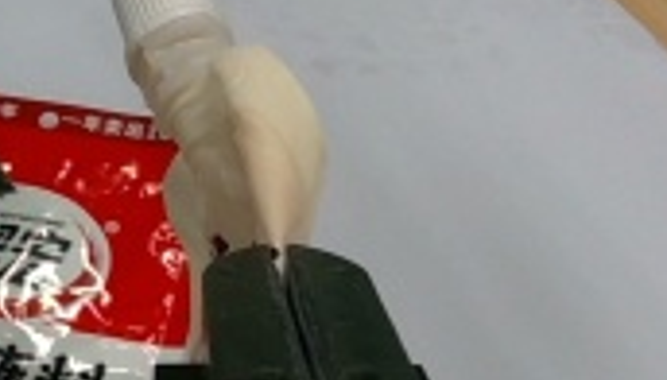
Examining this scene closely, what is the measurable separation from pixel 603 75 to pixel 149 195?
0.802 feet

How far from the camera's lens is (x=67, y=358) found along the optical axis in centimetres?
28.4

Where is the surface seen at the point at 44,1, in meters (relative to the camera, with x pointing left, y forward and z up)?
(0.146, 0.418, 0.095)

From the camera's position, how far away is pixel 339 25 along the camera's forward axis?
0.444 m

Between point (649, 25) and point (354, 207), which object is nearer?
point (354, 207)

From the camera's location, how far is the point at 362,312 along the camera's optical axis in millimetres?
87

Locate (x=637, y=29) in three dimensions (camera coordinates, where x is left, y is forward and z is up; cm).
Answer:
(-15.7, 48.4, 8.4)

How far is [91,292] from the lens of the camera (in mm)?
302

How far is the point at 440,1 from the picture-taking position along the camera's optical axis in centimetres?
47.1

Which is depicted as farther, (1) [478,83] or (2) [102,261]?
(1) [478,83]

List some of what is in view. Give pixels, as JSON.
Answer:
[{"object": "pouch", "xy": [250, 137]}]

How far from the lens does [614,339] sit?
13.49 inches

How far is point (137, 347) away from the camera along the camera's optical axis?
0.955 feet

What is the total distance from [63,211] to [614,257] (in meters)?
0.228

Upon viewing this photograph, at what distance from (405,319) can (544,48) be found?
0.193 meters

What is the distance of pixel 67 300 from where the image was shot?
0.299 meters

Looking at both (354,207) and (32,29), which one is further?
(32,29)

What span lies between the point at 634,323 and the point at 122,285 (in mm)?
202
